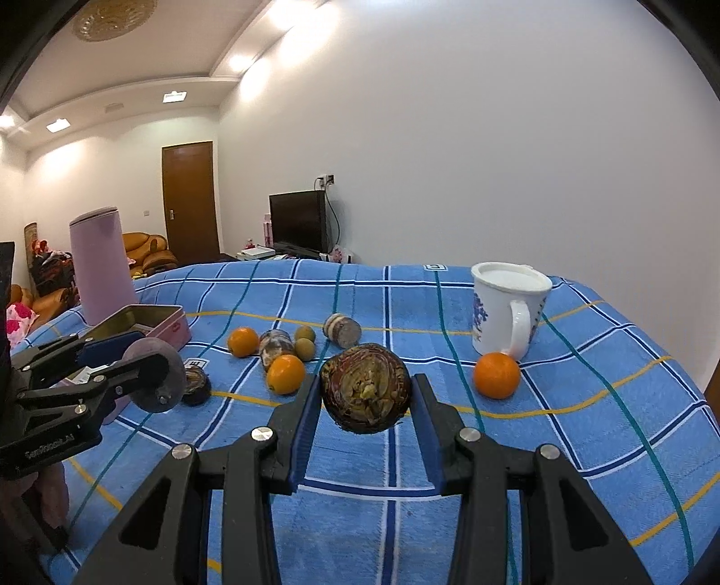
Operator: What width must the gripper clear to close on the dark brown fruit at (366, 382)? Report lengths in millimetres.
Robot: 37 millimetres
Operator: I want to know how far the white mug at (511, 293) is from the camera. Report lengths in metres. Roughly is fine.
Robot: 0.25 metres
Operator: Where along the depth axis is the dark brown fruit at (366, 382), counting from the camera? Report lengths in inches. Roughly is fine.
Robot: 4 inches
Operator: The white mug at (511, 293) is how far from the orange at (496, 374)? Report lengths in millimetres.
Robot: 84 millimetres
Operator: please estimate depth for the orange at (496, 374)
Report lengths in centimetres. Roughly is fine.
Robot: 23 centimetres
